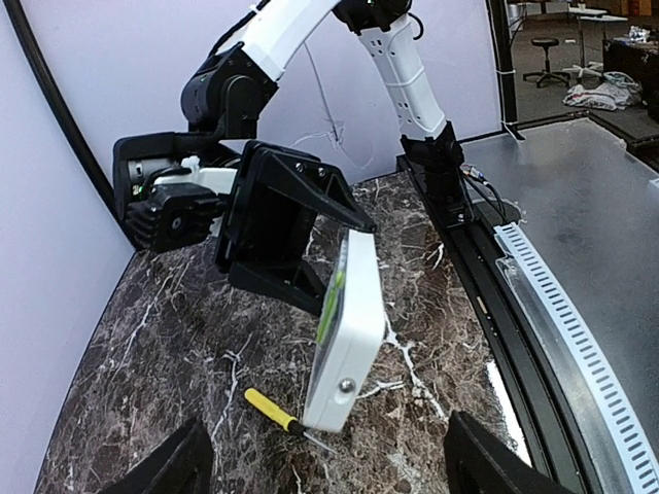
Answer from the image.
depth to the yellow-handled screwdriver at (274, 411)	14.9 inches
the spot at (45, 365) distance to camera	19.8 inches
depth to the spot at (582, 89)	99.4 inches
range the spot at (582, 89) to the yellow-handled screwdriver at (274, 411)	148.7 inches
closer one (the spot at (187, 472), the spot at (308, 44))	the spot at (187, 472)
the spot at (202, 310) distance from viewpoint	22.9 inches
